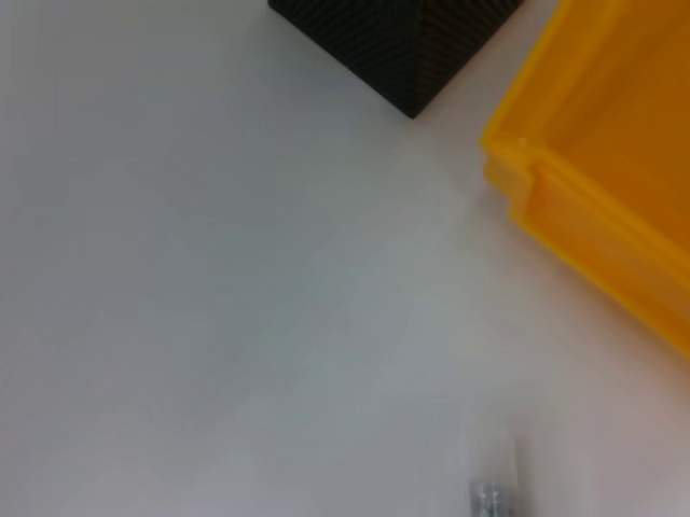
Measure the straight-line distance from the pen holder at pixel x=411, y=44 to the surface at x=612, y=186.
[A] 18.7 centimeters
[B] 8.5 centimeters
[B] 8.5 centimeters
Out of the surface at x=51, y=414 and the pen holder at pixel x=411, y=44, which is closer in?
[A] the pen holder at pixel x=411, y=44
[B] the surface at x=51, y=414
[A] the pen holder at pixel x=411, y=44
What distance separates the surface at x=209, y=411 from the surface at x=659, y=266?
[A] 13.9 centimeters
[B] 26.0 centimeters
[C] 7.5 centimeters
[A] 13.9 centimeters
